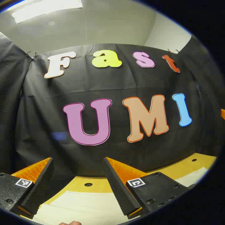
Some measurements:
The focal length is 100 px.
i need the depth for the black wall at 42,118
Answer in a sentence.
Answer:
The black wall at 42,118 sits 0.559 metres from the camera.
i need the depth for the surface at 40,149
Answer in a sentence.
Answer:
The surface at 40,149 sits 0.527 metres from the camera.
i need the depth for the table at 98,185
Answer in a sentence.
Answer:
The table at 98,185 sits 0.491 metres from the camera.
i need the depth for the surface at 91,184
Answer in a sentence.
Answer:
The surface at 91,184 sits 0.493 metres from the camera.
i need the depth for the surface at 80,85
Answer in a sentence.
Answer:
The surface at 80,85 sits 0.628 metres from the camera.
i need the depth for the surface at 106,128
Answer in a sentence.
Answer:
The surface at 106,128 sits 0.600 metres from the camera.
